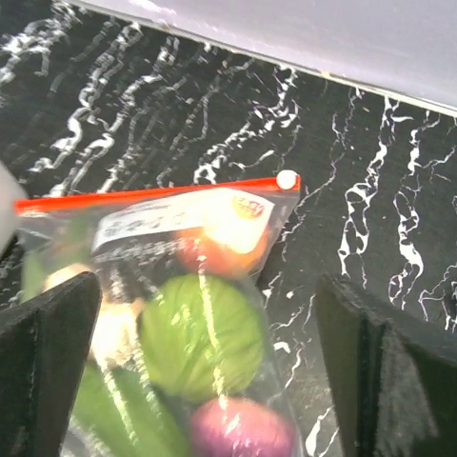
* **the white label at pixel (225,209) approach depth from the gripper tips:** 5.1 inches.
